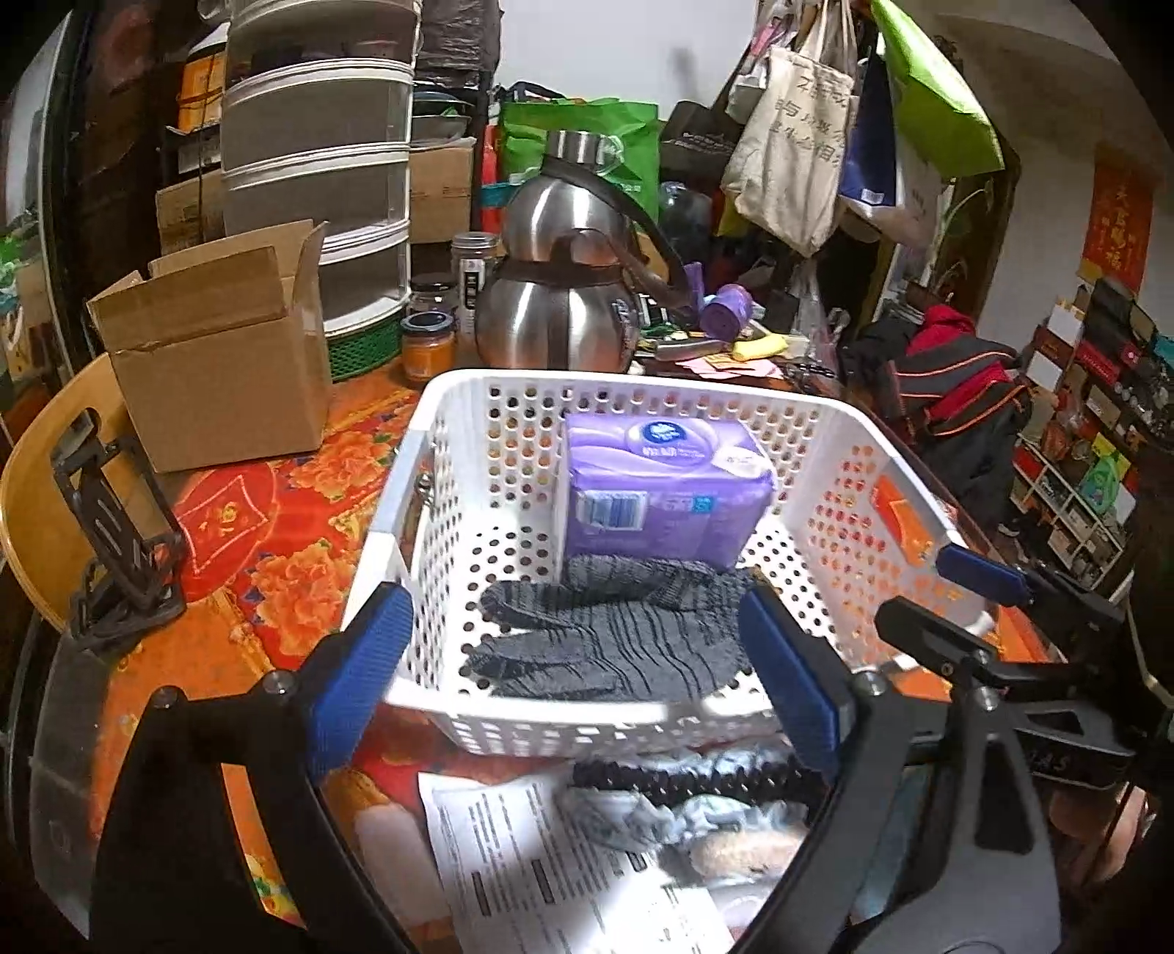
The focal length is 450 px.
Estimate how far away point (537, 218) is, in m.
0.35
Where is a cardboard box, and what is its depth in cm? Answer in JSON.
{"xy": [219, 352], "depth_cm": 28.0}
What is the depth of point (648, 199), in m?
0.95
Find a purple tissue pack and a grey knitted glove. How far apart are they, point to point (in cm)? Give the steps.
Purple tissue pack: at (660, 492), depth ≈ 23.5 cm
Grey knitted glove: at (608, 638), depth ≈ 25.2 cm
Gap in the image plane ≈ 9.2 cm
Depth gap = 25.2 - 23.5 = 1.7 cm
Distance = √(gap in the image plane² + depth gap²) = √(9.2² + 1.7²) = 9.4 cm
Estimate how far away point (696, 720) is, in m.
0.12
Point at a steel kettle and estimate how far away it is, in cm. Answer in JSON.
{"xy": [565, 309], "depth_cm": 38.1}
